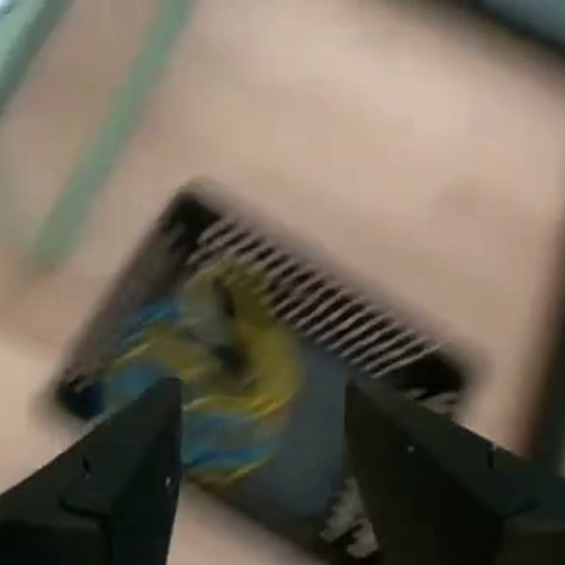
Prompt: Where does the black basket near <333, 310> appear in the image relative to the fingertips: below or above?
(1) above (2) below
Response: 1

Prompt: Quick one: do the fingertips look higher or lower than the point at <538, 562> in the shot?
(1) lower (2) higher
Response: 2

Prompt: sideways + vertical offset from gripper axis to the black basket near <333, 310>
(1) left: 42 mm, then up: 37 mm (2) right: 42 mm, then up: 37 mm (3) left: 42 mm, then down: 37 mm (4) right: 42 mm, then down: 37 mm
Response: 4

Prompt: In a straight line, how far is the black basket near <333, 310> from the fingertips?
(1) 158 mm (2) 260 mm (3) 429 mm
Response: 1

